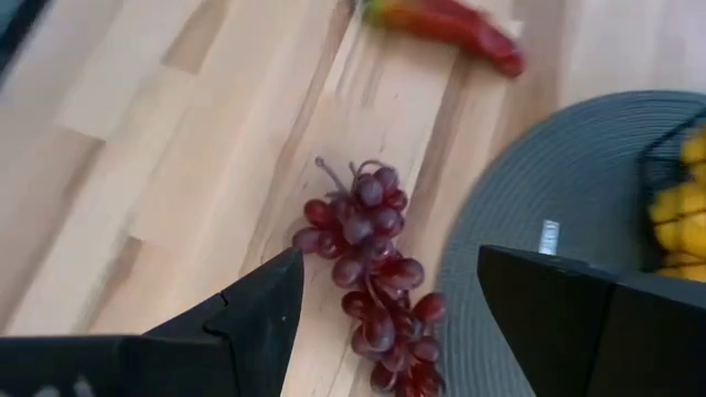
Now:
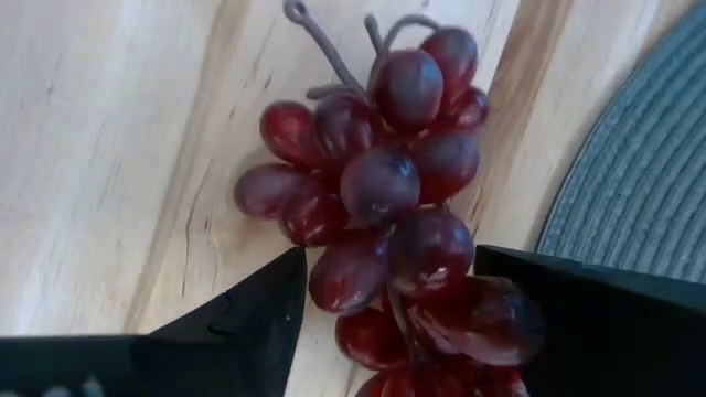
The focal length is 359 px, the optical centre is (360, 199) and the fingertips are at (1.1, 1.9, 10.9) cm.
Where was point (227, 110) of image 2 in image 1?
[285, 199]
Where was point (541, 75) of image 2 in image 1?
[438, 183]
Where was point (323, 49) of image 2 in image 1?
[331, 176]
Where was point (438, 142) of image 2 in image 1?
[382, 213]
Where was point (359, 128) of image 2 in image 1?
[349, 209]
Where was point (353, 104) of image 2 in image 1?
[346, 199]
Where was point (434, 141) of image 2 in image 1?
[380, 212]
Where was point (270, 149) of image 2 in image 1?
[308, 220]
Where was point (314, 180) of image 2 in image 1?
[330, 232]
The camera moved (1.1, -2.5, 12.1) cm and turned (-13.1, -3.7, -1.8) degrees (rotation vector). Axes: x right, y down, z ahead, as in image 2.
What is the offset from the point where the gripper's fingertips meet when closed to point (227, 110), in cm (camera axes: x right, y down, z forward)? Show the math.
Match in image 1: (285, 199)
Lens distortion: small
Without the rotation = (285, 199) rotated by (13.1, 3.7, 1.8) degrees = (309, 114)
Shift in x = 309 - 227 = 82 px
Pixels from centre = 309 - 360 = -51 px
Depth = (focal length * move right - pixels from centre * move ahead) / shift = (359 * 1.1 - (-51) * 12.1) / 82 = (394.9 - (-617.1)) / 82 = 1012 / 82 = 12.3 cm
Right of the camera = (x - centre x) * depth / focal length = (227 - 360) * 12.3 / 359 = -4.6 cm
Down from the camera = (y - centre y) * depth / focal length = (110 - 199) * 12.3 / 359 = -3.0 cm
From the fingertips = (right, down, depth) - fingertips = (-4.6, -3.0, 12.3) - (1.1, 1.9, 10.9) = (-5.7, -4.9, 1.4) cm
If I closed now, would that point be between the fingertips? no
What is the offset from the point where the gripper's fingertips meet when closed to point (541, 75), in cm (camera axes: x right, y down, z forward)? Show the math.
Match in image 1: (438, 183)
Lens distortion: small
Without the rotation = (438, 183) rotated by (13.1, 3.7, 1.8) degrees = (468, 100)
Shift in x = 468 - 541 = -73 px
Pixels from centre = 468 - 360 = 108 px
Depth = (focal length * move right - pixels from centre * move ahead) / shift = (359 * 1.1 - 108 * 12.1) / (-73) = (394.9 - 1306.8) / (-73) = -911.9 / (-73) = 12.5 cm
Right of the camera = (x - centre x) * depth / focal length = (541 - 360) * 12.5 / 359 = 6.3 cm
Down from the camera = (y - centre y) * depth / focal length = (75 - 199) * 12.5 / 359 = -4.3 cm
From the fingertips = (right, down, depth) - fingertips = (6.3, -4.3, 12.5) - (1.1, 1.9, 10.9) = (5.2, -6.2, 1.6) cm
If I closed now, would that point be between the fingertips? no
